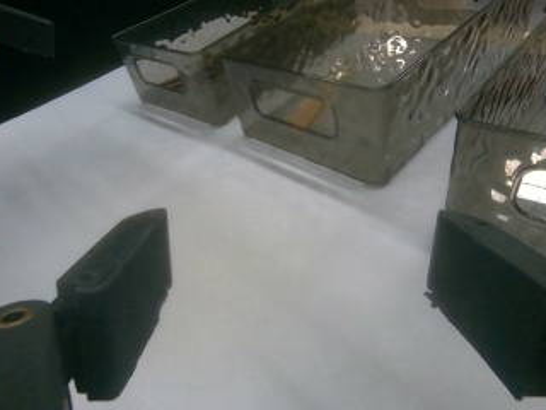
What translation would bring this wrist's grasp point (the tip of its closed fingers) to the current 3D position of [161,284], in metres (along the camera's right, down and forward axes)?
(-0.033, 0.010, -0.026)

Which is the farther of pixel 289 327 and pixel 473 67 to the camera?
pixel 473 67

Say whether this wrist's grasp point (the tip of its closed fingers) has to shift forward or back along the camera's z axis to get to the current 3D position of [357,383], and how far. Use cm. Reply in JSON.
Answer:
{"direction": "forward", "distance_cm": 6.1}

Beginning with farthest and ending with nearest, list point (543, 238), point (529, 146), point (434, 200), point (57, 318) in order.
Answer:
point (434, 200)
point (543, 238)
point (529, 146)
point (57, 318)

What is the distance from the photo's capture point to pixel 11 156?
401 millimetres

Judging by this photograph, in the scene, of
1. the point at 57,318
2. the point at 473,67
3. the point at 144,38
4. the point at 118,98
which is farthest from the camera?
the point at 118,98

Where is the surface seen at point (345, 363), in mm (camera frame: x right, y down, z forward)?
(35, 77, 181)

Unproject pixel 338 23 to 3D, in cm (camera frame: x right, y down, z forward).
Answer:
(6.9, -19.1, 39.0)

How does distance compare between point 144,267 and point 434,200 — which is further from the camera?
point 434,200

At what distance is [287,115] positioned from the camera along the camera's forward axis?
0.284 meters

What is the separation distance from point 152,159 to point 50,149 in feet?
0.462

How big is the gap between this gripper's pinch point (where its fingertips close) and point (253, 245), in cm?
13.7

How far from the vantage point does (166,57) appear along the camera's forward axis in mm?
343

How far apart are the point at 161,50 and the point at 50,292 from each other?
23.0 centimetres

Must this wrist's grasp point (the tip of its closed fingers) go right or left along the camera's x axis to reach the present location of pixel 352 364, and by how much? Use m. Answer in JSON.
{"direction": "right", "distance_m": 0.032}

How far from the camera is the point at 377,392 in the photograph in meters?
0.169

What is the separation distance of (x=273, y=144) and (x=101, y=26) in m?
0.956

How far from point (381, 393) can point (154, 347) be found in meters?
0.122

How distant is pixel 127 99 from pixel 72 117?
6.9cm

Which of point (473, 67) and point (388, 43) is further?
point (388, 43)

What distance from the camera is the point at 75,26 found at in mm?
994

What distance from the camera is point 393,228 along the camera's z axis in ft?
0.778

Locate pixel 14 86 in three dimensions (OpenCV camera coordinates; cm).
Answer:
(-72.9, -33.4, 102.0)

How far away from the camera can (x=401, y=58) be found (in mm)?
398

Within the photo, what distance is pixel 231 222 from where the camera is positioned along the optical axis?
0.266 m

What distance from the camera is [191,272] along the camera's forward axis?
239mm

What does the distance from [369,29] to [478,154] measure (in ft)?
1.015
